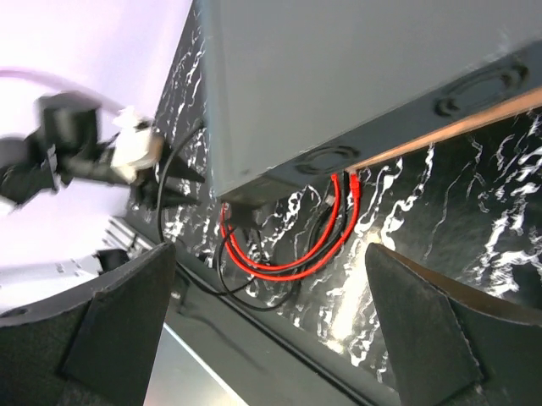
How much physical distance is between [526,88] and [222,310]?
57.6cm

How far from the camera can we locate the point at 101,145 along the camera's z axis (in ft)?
1.512

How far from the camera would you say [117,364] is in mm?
93

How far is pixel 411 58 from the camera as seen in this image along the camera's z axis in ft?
0.477

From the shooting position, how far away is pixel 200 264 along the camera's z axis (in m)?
0.683

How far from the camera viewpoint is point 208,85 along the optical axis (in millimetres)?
251

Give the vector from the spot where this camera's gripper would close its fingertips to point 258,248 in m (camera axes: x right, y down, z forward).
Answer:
(-0.026, 0.055, 0.444)

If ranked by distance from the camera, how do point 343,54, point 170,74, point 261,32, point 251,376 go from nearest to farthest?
1. point 343,54
2. point 261,32
3. point 251,376
4. point 170,74

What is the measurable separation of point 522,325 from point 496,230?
38.6cm

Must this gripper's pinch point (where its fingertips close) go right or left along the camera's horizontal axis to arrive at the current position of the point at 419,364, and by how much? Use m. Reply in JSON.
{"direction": "right", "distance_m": 0.044}

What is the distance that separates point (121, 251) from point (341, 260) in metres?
0.451

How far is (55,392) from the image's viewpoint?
6.9cm

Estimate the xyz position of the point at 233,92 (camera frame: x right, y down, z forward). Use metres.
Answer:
(-0.028, -0.079, 0.228)

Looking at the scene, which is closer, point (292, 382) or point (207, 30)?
point (207, 30)

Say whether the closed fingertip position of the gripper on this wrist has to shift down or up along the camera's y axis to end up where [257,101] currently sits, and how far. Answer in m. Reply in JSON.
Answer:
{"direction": "up", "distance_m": 0.086}

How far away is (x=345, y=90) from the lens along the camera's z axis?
0.167 metres

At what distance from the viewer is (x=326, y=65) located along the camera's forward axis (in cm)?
17.7

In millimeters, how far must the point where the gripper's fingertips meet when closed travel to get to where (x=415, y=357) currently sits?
72

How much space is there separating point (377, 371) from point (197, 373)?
361 mm

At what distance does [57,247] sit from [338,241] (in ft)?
2.530

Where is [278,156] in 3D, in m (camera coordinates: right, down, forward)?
(0.002, -0.028, 0.190)

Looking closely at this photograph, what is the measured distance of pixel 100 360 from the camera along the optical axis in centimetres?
8.5

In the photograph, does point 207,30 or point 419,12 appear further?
point 207,30

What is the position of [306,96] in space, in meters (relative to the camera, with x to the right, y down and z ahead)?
(0.018, -0.061, 0.183)

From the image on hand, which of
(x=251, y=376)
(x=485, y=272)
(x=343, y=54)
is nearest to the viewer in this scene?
(x=343, y=54)

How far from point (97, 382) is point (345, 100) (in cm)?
15.1
